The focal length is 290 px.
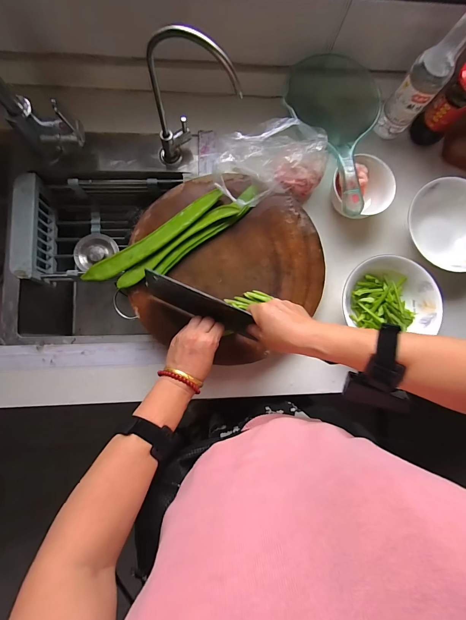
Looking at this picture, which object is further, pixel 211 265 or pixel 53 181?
pixel 53 181

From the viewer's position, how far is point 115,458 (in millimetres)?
313

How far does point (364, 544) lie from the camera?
0.149 metres

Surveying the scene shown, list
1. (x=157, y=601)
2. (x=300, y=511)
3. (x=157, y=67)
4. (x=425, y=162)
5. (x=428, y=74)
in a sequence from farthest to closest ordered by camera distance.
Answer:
1. (x=425, y=162)
2. (x=157, y=67)
3. (x=428, y=74)
4. (x=300, y=511)
5. (x=157, y=601)

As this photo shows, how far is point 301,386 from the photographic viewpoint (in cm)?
52.2

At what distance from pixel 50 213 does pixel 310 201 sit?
520 millimetres

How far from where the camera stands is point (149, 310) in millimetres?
491

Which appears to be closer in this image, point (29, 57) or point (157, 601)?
point (157, 601)

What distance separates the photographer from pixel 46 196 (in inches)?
22.78

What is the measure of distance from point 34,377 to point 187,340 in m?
0.309

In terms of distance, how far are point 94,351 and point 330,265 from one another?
46.0 cm

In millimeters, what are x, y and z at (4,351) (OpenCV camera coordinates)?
(-389, 71, 502)

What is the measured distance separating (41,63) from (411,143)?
0.702 meters

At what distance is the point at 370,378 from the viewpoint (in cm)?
33.1

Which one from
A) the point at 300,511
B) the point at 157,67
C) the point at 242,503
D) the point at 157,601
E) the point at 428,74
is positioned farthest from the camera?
the point at 157,67

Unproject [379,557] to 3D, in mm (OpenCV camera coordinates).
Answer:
(70, 119, 141)

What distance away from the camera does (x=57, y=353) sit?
0.506 meters

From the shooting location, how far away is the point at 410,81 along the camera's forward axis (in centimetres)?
48.5

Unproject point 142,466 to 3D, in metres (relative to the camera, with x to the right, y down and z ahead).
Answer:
(-0.099, 0.171, 0.322)

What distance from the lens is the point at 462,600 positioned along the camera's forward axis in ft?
0.386

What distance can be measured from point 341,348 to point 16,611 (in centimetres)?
35.8

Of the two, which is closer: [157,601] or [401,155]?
[157,601]

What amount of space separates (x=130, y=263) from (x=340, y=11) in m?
0.516
